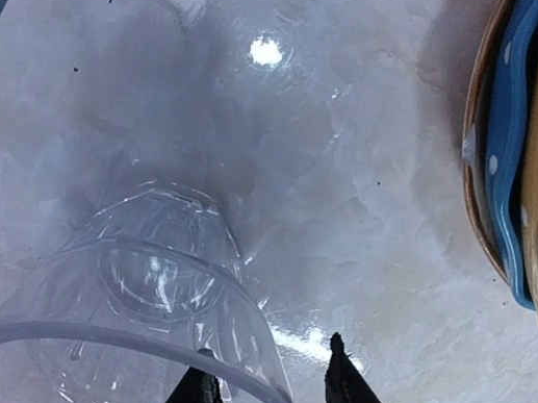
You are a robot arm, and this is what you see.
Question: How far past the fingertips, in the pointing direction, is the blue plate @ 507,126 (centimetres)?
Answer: Roughly 3.2cm.

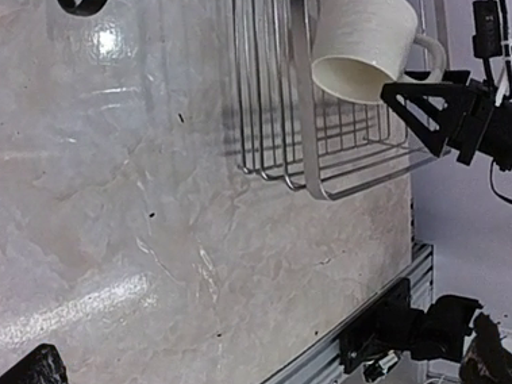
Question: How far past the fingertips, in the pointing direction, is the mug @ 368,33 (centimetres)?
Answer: Roughly 34.9cm.

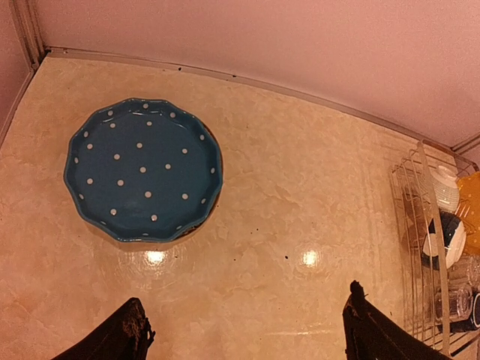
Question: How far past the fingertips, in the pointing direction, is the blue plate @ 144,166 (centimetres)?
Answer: Roughly 22.7cm.

